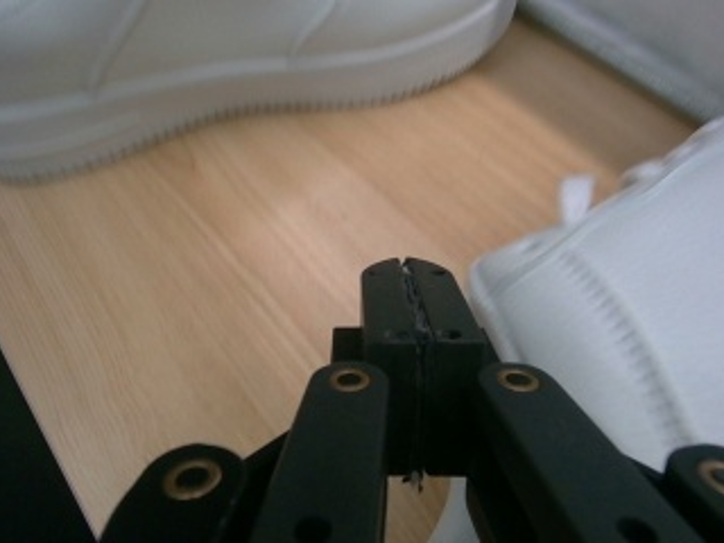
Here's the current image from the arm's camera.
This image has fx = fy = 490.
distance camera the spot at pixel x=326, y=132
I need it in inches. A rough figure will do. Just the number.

9

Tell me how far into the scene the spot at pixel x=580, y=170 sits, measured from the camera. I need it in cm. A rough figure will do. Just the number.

22

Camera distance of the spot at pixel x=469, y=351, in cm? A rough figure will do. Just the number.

8

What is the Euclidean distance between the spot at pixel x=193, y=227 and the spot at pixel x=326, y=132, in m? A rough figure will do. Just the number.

0.08

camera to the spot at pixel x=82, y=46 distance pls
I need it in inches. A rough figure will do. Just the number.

7

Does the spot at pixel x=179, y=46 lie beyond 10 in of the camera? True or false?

False

